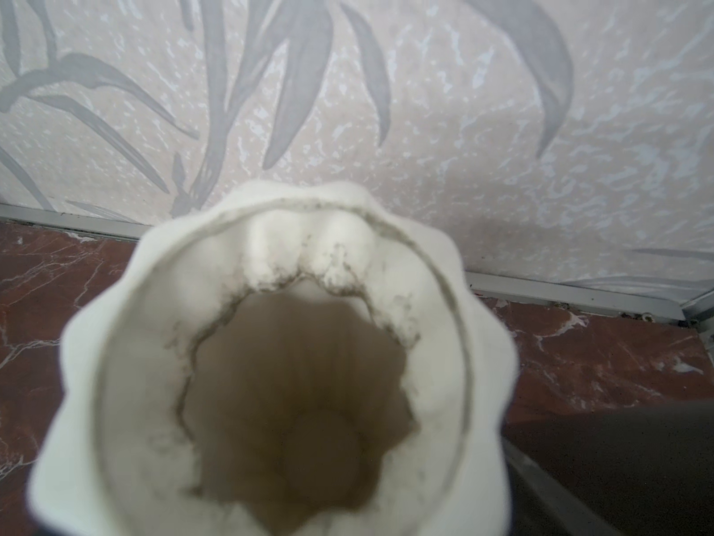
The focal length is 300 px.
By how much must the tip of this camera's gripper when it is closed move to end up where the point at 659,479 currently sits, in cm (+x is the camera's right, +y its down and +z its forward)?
(10.3, 0.8, 0.9)

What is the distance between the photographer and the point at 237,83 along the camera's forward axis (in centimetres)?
23.4

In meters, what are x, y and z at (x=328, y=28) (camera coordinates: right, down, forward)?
(-0.020, -0.151, 0.203)

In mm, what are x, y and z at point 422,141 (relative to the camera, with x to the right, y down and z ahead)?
(52, -98, 260)

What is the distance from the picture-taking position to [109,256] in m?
0.327

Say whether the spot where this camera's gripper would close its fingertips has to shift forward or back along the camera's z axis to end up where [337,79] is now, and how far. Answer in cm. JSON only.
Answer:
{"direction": "forward", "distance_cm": 13.4}

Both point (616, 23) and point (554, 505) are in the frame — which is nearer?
point (554, 505)

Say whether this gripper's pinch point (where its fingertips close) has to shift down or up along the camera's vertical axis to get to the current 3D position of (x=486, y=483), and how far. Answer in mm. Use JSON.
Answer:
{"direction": "up", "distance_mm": 24}

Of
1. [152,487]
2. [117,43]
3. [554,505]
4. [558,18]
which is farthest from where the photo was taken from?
[117,43]

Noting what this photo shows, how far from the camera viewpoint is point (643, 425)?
0.389 feet

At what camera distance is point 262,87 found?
235mm

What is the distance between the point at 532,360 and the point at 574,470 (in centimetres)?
19.1

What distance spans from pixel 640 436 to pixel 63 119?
0.465 meters

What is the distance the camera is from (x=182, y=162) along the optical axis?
29.9 centimetres

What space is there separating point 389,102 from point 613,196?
0.673 feet

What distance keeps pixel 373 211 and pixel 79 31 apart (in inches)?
12.20

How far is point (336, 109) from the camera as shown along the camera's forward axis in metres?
0.245

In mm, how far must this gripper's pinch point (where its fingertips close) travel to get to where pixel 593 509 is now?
102

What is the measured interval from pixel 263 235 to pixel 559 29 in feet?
0.758

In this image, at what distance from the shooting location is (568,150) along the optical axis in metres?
0.257

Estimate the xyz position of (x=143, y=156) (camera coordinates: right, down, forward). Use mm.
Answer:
(-229, -112, 297)

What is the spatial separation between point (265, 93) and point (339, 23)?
0.077m

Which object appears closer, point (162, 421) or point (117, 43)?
point (162, 421)

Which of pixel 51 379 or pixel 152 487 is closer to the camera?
pixel 152 487

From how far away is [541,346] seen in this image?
0.315 metres

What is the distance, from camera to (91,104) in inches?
10.08

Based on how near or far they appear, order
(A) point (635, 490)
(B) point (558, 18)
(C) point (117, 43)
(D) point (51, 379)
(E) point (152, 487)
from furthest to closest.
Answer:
(D) point (51, 379)
(C) point (117, 43)
(B) point (558, 18)
(A) point (635, 490)
(E) point (152, 487)
